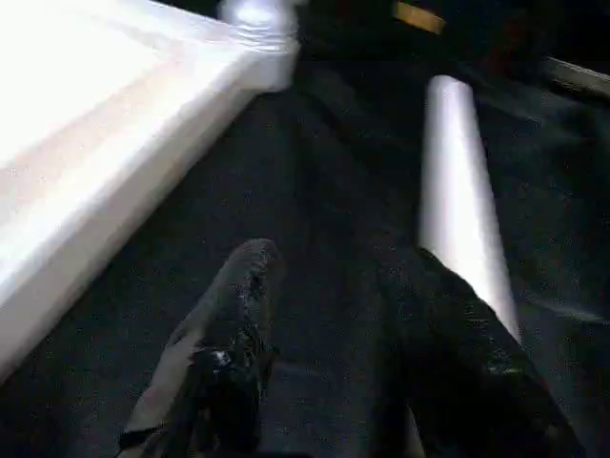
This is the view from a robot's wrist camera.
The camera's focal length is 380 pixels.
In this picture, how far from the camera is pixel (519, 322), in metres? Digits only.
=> 0.202
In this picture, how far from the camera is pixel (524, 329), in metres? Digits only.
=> 0.199
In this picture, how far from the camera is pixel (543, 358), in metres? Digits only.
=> 0.189
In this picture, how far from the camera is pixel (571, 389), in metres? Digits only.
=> 0.181
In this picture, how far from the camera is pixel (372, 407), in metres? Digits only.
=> 0.165
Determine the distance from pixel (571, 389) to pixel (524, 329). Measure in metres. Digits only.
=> 0.033
